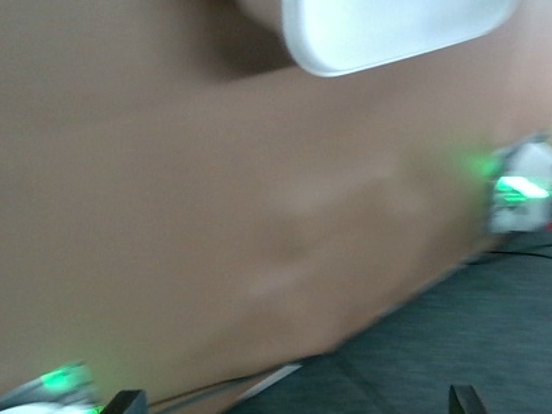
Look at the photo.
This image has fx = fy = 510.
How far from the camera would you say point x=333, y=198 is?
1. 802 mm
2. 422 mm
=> 1.
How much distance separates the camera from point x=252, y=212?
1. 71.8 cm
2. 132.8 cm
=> 1.
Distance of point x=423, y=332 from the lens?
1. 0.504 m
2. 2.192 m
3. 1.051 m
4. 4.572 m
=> 3.
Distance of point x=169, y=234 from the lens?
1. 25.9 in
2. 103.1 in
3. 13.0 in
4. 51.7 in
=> 1.
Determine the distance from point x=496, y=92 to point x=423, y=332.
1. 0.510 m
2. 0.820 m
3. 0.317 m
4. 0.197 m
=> 1.
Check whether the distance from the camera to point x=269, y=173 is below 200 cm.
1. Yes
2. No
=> 1.
